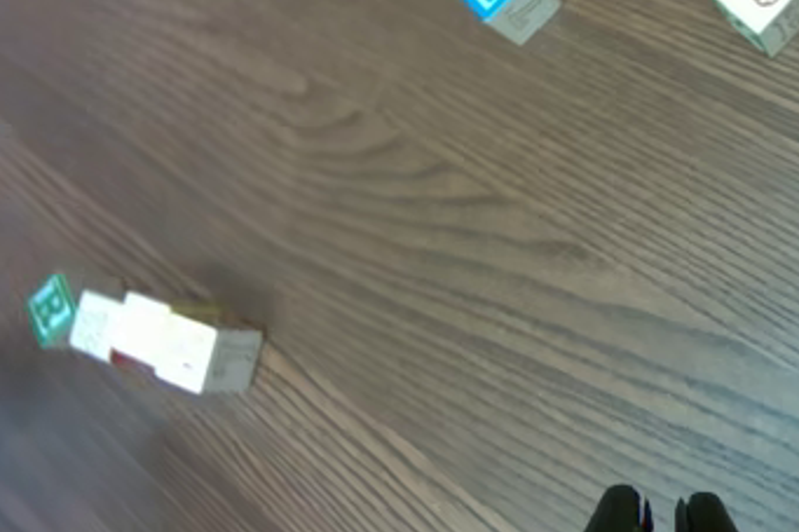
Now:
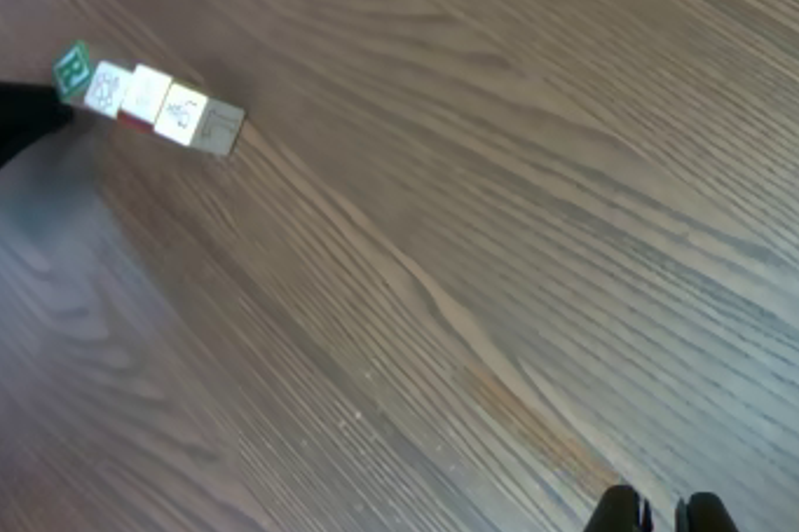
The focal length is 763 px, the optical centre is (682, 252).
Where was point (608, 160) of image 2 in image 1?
[732, 370]
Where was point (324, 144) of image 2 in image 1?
[364, 366]
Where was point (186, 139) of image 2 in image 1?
[196, 384]
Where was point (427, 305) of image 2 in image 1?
out of view
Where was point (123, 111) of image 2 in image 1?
[116, 351]
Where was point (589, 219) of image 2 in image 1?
[718, 448]
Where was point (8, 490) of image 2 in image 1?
out of view
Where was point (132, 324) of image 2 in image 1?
out of view
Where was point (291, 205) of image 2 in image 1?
[332, 445]
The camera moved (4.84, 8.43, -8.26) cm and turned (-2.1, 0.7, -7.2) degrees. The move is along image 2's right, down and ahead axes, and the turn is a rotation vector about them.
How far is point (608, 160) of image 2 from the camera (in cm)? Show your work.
In image 1: (732, 370)
Lens distortion: small
Without the rotation = (732, 370) rotated by (2.1, -0.7, 7.2) degrees = (709, 346)
Parallax in y = 346 - 160 = 186 px
Pixels from centre = 346 - 252 = 94 px
Depth = (focal length * move down - pixels from centre * move ahead) / parallax = (763 * 8.43 - 94 * (-8.26)) / 186 = (6432.09 - (-776.44)) / 186 = 7208.53 / 186 = 38.8 cm
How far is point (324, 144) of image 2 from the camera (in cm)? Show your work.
In image 1: (364, 366)
Lens distortion: small
Without the rotation = (364, 366) rotated by (2.1, -0.7, 7.2) degrees = (344, 297)
Parallax in y = 297 - 144 = 153 px
Pixels from centre = 297 - 252 = 45 px
Depth = (focal length * move down - pixels from centre * move ahead) / parallax = (763 * 8.43 - 45 * (-8.26)) / 153 = (6432.09 - (-371.7)) / 153 = 6803.79 / 153 = 44.5 cm
